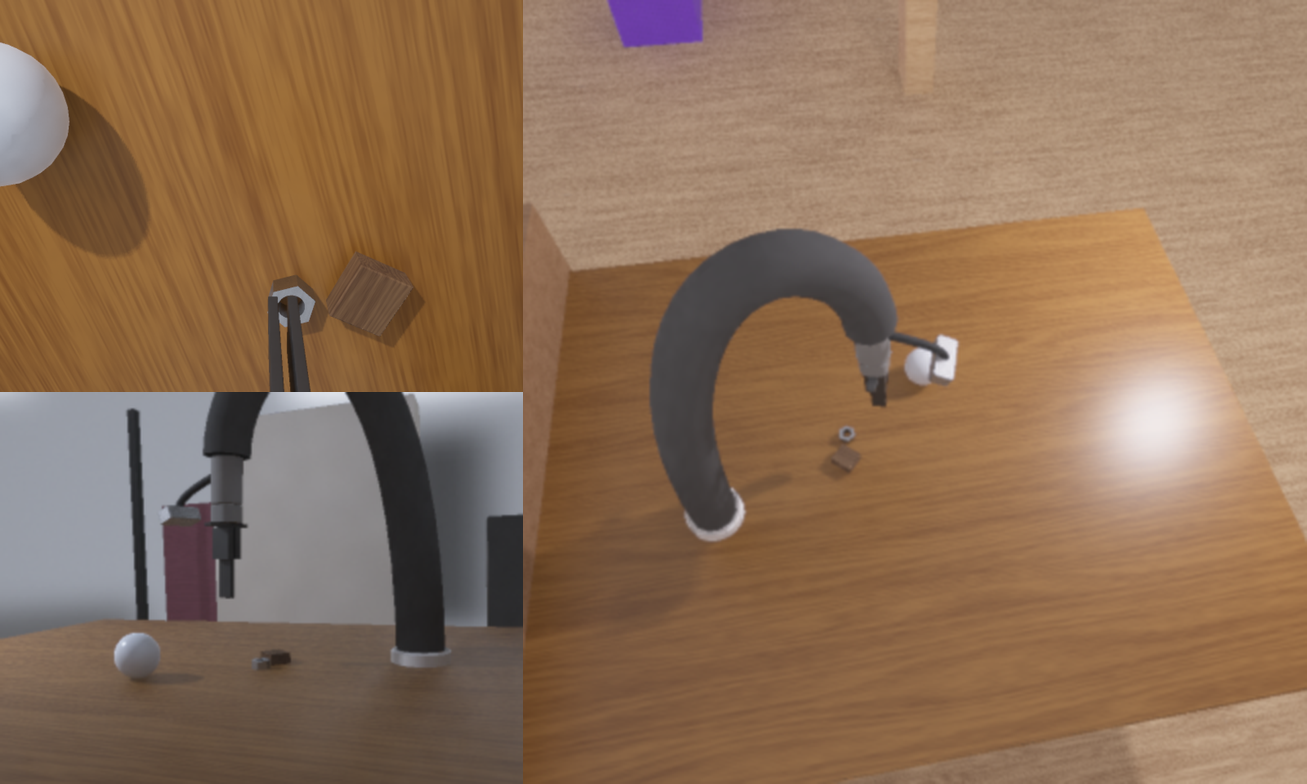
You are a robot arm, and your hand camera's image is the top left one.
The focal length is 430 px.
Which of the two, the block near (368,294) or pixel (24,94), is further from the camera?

block near (368,294)

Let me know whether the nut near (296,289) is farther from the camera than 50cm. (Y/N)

N

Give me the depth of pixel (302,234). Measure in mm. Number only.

253

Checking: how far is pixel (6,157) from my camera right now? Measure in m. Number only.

0.180

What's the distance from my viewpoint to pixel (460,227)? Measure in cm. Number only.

25.0

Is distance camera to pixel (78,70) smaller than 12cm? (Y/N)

N

